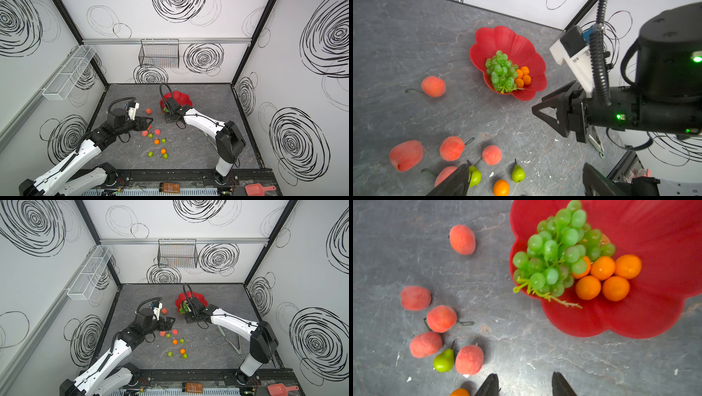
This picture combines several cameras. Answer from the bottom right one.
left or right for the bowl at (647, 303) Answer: right
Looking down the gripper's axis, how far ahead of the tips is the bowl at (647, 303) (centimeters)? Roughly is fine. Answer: 8 centimeters
